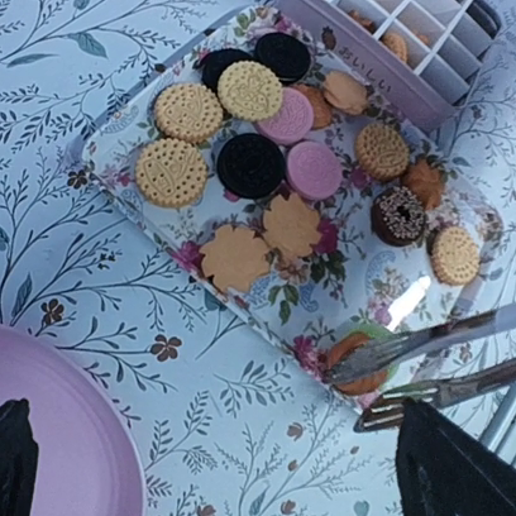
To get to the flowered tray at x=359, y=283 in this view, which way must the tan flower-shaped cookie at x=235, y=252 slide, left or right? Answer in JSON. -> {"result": "right"}
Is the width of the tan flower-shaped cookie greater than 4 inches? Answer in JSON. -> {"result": false}
